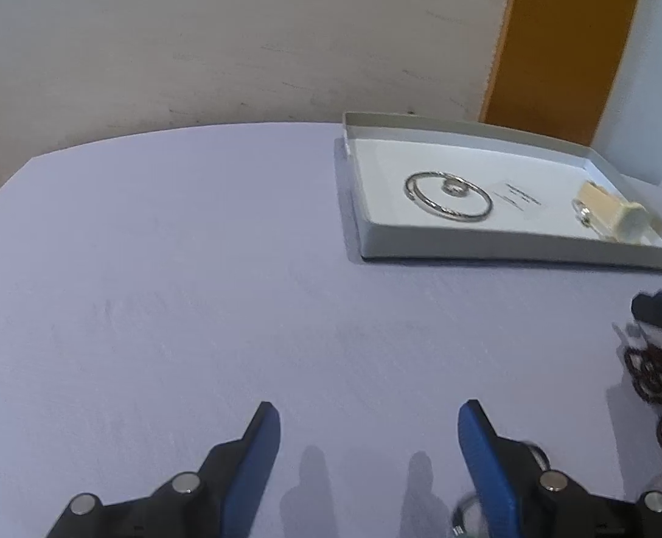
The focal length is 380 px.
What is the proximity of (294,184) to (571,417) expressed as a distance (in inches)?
9.72

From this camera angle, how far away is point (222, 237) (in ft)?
0.781

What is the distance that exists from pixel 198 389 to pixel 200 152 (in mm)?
255

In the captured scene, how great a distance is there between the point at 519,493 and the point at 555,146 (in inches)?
16.22

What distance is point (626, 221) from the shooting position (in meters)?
0.238

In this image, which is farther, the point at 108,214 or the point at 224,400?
the point at 108,214

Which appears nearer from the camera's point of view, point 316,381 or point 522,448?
point 522,448

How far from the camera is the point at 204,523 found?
62 millimetres

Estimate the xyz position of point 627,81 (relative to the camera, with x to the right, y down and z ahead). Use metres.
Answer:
(0.371, -0.267, 0.329)

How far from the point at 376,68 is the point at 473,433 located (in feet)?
1.285

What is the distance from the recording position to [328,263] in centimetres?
22.1

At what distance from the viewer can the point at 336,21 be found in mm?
338

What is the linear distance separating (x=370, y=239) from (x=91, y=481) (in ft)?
0.620

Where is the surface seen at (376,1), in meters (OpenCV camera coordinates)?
(0.037, -0.286, 0.319)

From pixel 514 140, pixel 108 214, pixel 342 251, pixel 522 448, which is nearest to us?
pixel 522 448

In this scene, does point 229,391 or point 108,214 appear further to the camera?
point 108,214

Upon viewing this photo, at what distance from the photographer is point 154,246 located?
0.233 metres

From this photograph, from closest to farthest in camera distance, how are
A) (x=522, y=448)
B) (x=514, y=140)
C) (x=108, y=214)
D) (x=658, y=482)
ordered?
(x=522, y=448) → (x=658, y=482) → (x=108, y=214) → (x=514, y=140)

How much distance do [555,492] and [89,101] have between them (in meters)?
0.553

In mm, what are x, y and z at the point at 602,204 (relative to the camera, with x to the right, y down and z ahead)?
(227, -64, 256)

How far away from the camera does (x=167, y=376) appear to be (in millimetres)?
161

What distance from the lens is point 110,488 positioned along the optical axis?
11.8cm

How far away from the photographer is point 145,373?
16.2 centimetres
